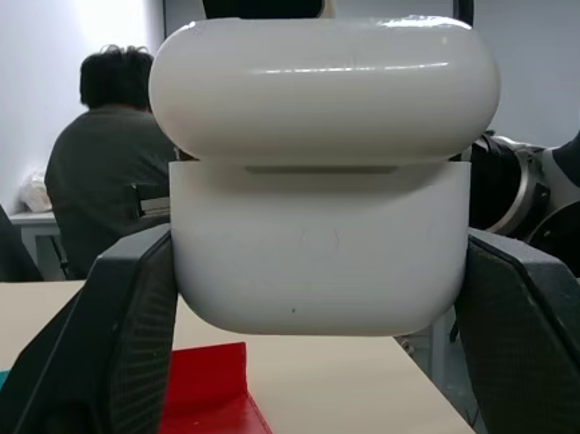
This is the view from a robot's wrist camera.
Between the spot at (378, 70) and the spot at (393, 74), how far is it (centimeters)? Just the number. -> 0.2
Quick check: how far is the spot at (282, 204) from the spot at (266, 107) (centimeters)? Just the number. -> 1.9
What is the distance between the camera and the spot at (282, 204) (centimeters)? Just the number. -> 8.7
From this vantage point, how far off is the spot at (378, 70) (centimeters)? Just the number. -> 7.2
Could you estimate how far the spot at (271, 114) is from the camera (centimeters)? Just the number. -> 7.5
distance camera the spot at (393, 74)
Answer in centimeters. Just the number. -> 7.2
